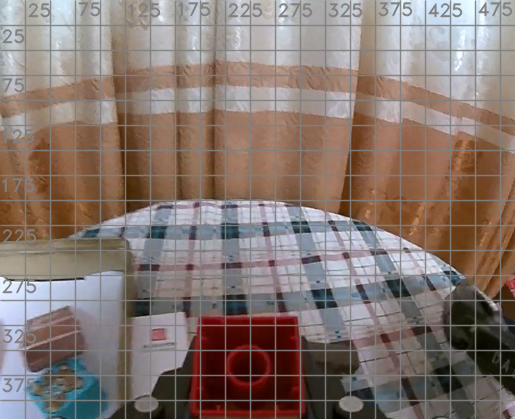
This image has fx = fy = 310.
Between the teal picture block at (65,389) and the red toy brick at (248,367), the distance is 130 mm.
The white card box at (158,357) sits 178 mm from the camera.
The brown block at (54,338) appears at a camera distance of 145 mm.
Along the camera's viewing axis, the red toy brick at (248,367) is 85 mm out.
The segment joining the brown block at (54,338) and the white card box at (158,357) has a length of 70 mm.
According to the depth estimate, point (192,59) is 362 mm from the camera.
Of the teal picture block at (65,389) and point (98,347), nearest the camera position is the teal picture block at (65,389).
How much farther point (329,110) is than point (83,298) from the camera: 148 mm.
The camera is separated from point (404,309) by 260 mm.
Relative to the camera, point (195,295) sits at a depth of 266 mm.
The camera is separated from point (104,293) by 244 mm.
